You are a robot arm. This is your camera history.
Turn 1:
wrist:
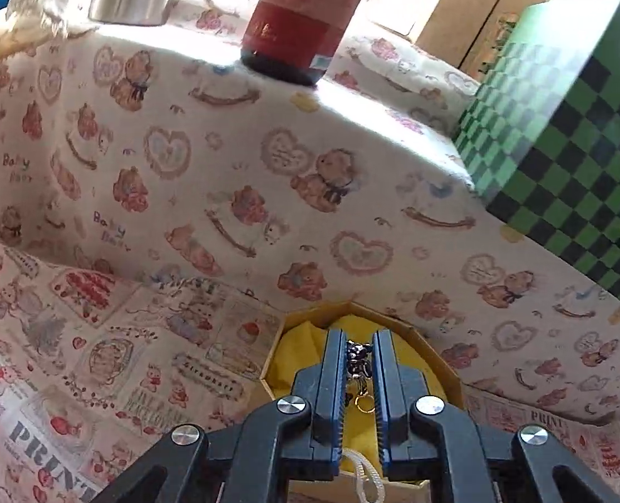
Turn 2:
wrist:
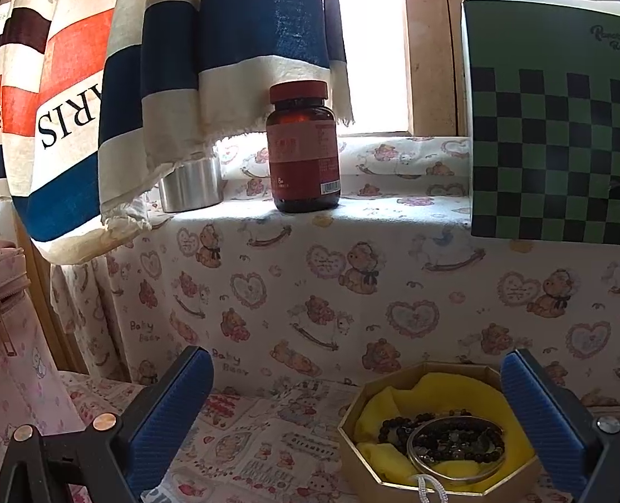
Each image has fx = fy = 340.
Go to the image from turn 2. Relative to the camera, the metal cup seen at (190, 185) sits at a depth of 332 millimetres.
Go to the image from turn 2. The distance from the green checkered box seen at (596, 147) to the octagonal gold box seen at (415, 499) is 198 millimetres.
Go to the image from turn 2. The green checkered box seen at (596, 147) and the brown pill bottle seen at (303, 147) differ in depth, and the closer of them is the green checkered box.
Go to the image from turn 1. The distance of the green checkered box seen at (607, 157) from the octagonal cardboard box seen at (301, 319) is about 188 millimetres.
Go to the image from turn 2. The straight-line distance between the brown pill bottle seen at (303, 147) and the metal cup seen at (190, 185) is 148 millimetres.
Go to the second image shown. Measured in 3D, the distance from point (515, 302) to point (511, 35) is 163 millimetres.
